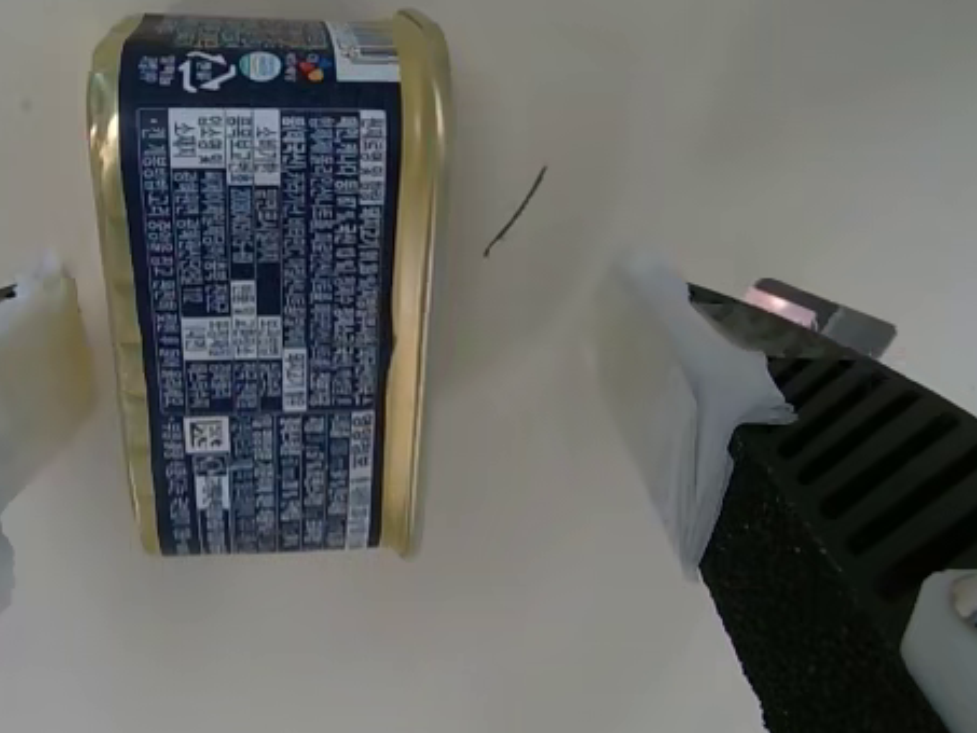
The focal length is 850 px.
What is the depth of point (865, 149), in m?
0.206
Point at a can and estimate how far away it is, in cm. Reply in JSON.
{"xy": [270, 149], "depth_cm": 12.2}
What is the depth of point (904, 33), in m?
0.194
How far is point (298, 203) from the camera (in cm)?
12.6
